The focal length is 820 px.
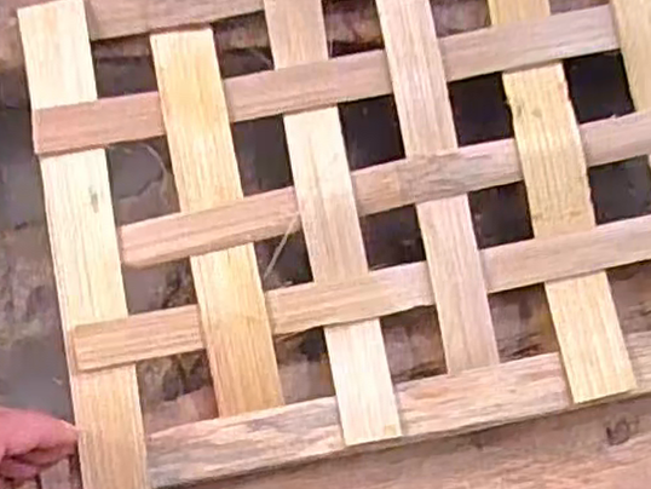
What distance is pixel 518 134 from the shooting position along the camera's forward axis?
0.378 meters

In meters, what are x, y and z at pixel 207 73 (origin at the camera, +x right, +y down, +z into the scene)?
(-0.053, -0.077, 0.393)

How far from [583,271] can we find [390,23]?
144 mm

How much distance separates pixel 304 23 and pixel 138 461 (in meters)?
0.211

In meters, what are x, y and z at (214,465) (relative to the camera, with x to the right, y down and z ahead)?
(-0.048, 0.097, 0.358)

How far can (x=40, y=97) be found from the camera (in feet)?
1.293

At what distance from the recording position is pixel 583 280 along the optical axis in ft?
1.203

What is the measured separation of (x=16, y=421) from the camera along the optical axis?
331mm

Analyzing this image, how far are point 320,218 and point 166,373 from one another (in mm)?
128

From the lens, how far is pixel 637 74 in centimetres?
38.0

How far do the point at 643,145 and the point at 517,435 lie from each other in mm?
144

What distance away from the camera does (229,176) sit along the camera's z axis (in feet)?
1.250

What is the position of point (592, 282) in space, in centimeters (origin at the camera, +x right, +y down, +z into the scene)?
(12.1, 1.8, 36.6)

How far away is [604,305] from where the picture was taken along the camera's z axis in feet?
1.192

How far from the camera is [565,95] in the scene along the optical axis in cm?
37.9

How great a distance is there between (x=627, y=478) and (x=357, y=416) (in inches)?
5.02

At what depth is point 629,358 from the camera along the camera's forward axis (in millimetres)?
354

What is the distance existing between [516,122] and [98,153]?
190 millimetres
